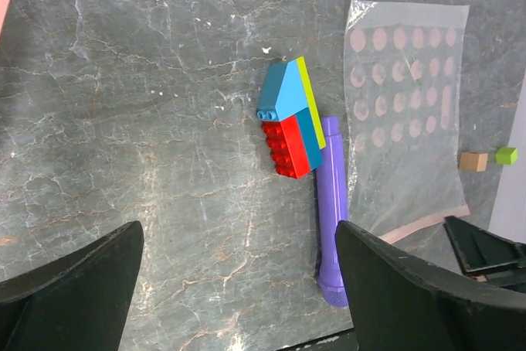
(1) Is the red-and-blue toy brick located at 284,141 positioned to the left or right of the gripper in this frame?
Solution: right
(2) Is the blue block located at 282,100 left or right of the gripper, and by how much, in millimetres?
Solution: 40 to the right
(3) Tell me whether the jaws would still fall short of the red-and-blue toy brick located at 284,141 once pushed 260 millimetres along their axis. Return a boolean.
Solution: false
(4) Camera-to-blue block located at 282,100 range, in millimetres?
Solution: 316
